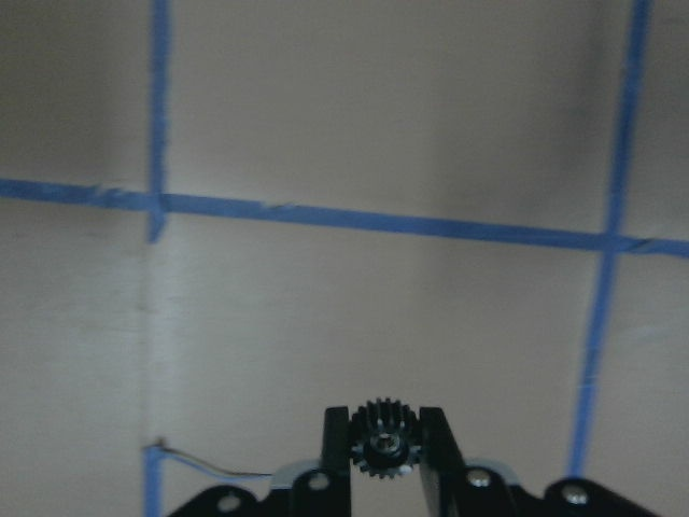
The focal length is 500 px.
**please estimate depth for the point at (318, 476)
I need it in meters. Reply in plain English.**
In camera coordinates, the point at (318, 476) has a depth of 0.116 m.

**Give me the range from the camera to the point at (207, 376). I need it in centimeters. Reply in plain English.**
The point at (207, 376) lies at roughly 28.0 cm from the camera.

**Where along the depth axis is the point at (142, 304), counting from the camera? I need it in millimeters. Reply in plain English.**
The distance between the lens and the point at (142, 304) is 271 mm.

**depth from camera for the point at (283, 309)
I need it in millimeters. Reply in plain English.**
The z-distance from the camera to the point at (283, 309) is 276 mm.

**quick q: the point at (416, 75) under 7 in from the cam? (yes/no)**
No

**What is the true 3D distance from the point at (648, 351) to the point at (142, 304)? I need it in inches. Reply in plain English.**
The Euclidean distance from the point at (648, 351) to the point at (142, 304) measures 11.4 in.

